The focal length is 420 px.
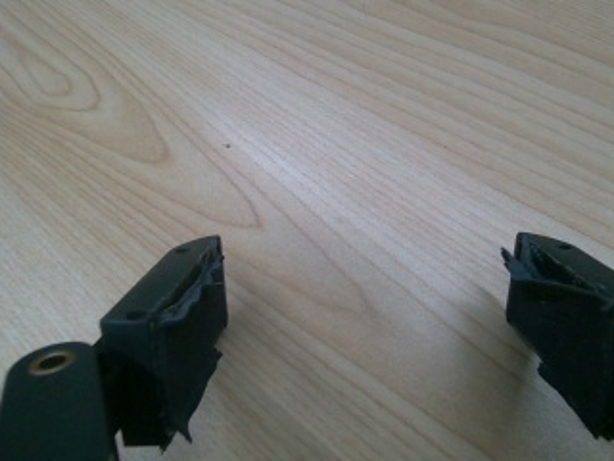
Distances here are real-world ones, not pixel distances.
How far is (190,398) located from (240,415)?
0.025m

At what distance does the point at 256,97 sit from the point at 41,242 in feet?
0.259

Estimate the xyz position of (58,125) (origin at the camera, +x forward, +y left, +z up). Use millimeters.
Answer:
(143, 82, 35)

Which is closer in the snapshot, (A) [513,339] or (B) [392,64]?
(A) [513,339]

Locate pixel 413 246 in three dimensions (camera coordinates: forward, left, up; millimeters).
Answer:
(113, -29, -4)

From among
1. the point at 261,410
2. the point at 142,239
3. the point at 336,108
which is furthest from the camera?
the point at 336,108

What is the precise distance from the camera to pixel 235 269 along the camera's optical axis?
112mm

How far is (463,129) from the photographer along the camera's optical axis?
0.133 metres

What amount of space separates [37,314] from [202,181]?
0.055m

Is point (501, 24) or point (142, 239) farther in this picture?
point (501, 24)

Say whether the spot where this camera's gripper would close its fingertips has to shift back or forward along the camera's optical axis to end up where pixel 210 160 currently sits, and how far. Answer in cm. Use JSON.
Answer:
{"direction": "forward", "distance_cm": 2.0}

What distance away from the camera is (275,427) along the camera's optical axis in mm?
92

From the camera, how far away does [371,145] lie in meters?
0.132

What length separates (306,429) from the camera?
0.091m

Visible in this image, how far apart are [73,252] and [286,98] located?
0.081 meters

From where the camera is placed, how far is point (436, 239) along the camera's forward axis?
0.373ft

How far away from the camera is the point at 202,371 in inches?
3.16

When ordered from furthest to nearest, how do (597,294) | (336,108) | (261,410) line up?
1. (336,108)
2. (261,410)
3. (597,294)

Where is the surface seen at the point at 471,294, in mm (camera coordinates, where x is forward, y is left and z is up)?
(105, -42, -16)

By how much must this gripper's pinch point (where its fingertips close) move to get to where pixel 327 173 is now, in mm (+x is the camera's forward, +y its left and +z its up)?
(15, 10, 24)

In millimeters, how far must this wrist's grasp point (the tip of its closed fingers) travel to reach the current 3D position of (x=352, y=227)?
10

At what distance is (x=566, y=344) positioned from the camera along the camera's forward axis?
0.225 ft

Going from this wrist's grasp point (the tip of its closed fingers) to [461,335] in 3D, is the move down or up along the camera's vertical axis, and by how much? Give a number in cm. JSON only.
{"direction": "down", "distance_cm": 1.9}

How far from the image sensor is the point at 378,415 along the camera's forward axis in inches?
3.60

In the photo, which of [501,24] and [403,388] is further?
[501,24]

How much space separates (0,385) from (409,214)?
4.32 inches

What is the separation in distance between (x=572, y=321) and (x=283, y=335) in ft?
0.204
